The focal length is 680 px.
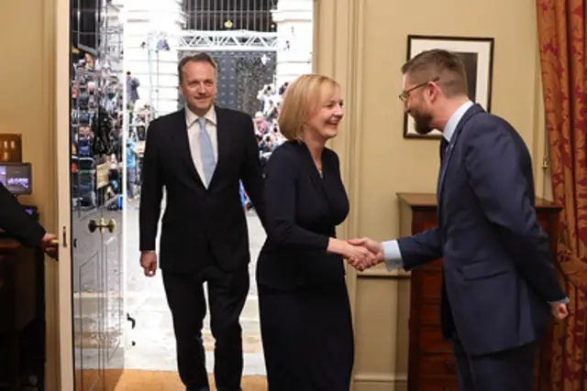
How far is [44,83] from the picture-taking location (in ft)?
11.2

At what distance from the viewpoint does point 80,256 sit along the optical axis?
9.85 feet

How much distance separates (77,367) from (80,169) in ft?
2.88

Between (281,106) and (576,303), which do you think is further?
(576,303)

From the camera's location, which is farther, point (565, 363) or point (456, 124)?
point (565, 363)

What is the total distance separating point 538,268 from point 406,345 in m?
1.41

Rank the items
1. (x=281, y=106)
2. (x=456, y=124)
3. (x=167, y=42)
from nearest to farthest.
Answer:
1. (x=456, y=124)
2. (x=281, y=106)
3. (x=167, y=42)

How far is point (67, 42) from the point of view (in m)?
2.74

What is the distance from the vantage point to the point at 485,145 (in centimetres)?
200

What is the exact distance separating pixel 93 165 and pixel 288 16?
17.8 feet

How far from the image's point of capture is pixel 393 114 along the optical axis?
11.6 ft

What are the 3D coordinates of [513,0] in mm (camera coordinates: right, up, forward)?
(1125, 1001, 3490)

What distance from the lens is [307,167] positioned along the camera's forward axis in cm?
249

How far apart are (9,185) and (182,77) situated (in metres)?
1.02

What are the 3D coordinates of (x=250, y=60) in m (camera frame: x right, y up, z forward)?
(-0.52, 1.63, 8.24)

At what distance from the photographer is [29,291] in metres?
3.39

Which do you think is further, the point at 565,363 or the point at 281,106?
the point at 565,363

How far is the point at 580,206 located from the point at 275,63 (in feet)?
17.8

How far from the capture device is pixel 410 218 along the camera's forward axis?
3.22m

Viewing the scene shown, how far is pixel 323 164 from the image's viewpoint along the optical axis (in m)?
2.61

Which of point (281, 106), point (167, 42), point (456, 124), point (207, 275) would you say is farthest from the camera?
point (167, 42)

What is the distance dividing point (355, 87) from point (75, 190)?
4.82 feet

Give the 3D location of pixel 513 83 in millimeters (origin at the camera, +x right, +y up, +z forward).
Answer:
(1139, 580, 3535)
